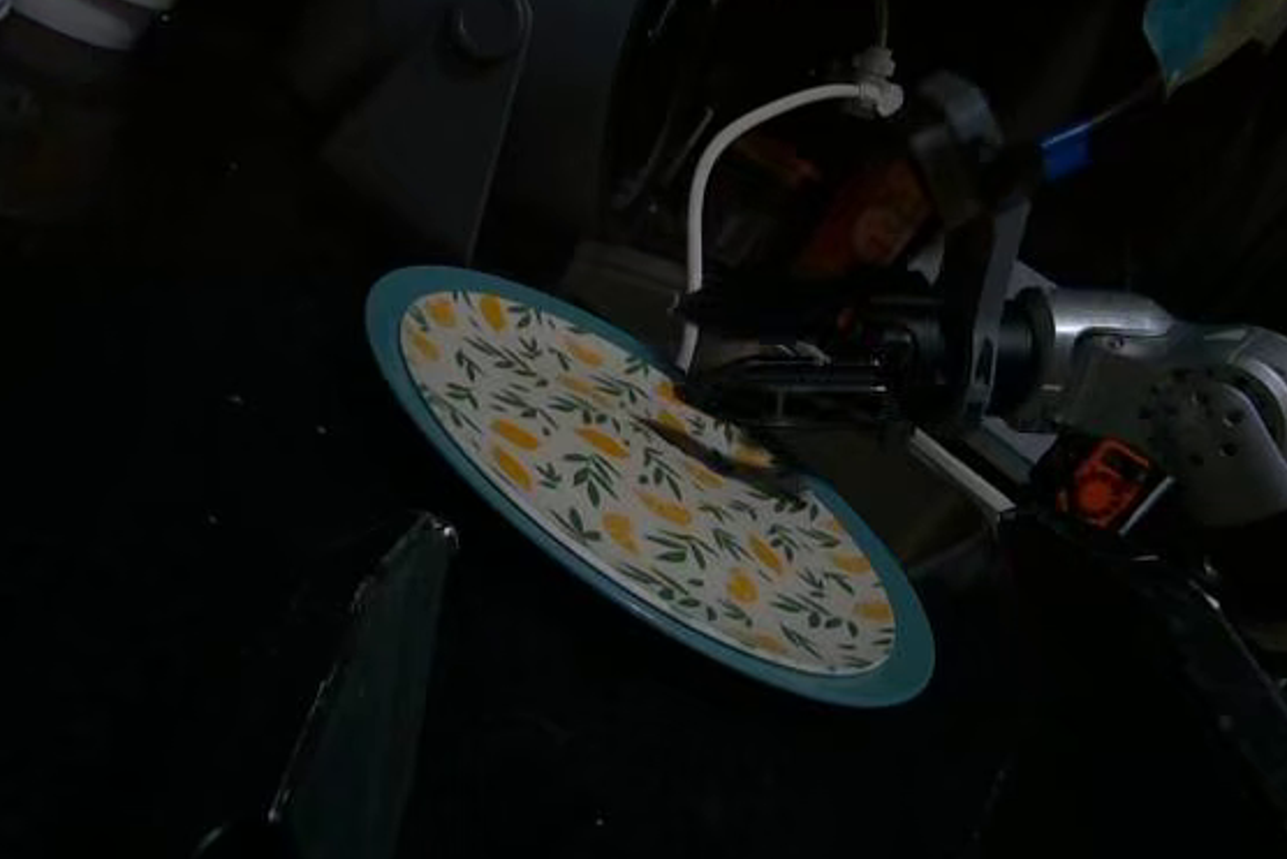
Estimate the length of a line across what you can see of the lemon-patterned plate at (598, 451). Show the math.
Real size ≈ 19.6 cm
Edge pixels: (380, 285), (912, 691)
Size in pixels = √((912 - 380)² + (691 - 285)²) = 669 px
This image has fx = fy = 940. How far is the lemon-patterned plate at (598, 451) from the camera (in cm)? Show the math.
Depth = focal length · real size / size in pixels = 940 · 19.6 / 669 = 27.5 cm
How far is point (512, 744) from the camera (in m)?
0.18
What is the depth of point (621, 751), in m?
0.20
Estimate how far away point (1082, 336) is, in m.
0.35
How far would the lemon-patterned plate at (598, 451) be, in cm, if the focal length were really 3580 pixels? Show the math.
Depth = focal length · real size / size in pixels = 3580 · 19.6 / 669 = 104.9 cm
